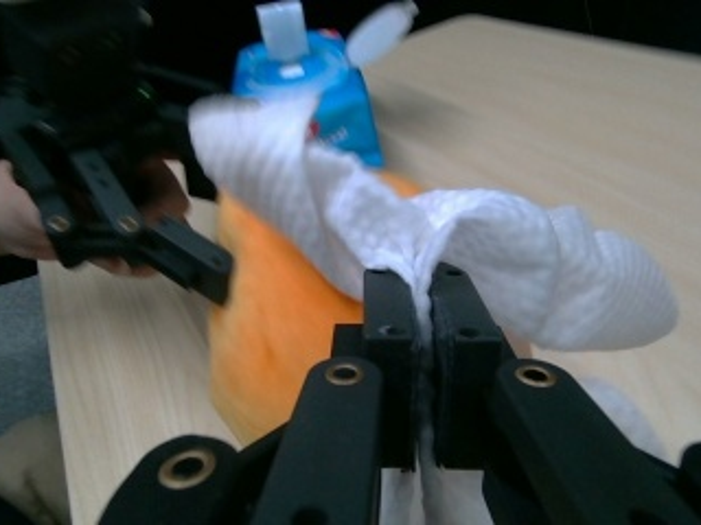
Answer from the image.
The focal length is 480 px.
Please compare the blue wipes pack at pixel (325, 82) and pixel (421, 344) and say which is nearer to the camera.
Pixel (421, 344)
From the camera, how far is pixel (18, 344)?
Approx. 130.0 cm
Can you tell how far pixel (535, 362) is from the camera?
Approx. 7.3 cm
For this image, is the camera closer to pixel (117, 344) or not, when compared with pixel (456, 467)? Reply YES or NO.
NO
